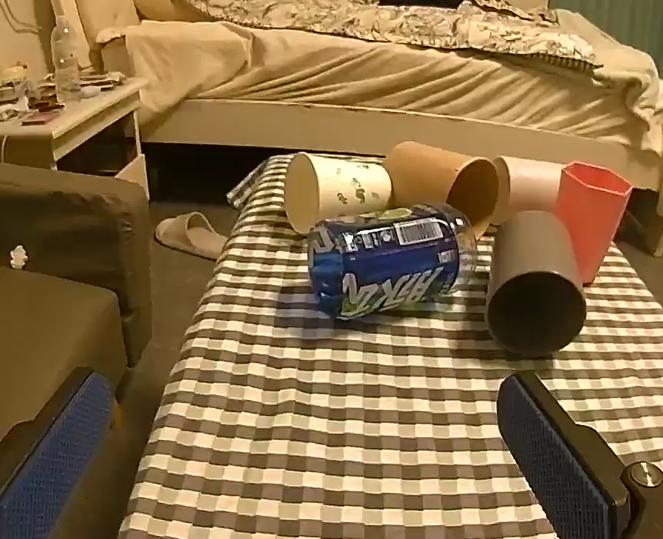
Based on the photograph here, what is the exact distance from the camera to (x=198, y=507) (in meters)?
0.20

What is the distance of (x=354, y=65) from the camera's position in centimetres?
122.2

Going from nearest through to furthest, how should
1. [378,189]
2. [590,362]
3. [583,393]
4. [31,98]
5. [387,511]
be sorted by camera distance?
1. [387,511]
2. [583,393]
3. [590,362]
4. [378,189]
5. [31,98]

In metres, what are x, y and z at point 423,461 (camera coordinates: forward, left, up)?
(0.239, -0.050, -0.104)

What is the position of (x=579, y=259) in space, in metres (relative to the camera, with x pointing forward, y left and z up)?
(0.369, -0.214, 0.006)

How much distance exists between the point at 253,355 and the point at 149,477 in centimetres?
10.6

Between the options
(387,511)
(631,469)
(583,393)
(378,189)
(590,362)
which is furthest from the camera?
(378,189)

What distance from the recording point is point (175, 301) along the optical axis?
3.603 ft

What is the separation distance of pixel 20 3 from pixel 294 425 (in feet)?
4.61

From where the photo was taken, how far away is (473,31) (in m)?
1.19

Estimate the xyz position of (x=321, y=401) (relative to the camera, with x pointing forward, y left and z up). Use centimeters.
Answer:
(27.1, 0.6, -7.8)

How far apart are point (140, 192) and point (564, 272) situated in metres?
0.61

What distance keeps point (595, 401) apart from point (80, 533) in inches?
25.80

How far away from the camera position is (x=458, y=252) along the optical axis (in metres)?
0.32

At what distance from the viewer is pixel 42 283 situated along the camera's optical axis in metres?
0.64

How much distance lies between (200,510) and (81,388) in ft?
0.48

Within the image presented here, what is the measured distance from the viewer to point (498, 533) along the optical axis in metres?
0.20

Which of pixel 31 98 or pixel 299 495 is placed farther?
pixel 31 98

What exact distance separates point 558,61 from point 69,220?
128.0 centimetres

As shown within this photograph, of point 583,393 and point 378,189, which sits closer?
point 583,393

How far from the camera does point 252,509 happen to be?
0.682ft

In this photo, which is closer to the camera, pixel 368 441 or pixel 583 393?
pixel 368 441

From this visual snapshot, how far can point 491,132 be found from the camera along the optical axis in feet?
4.13
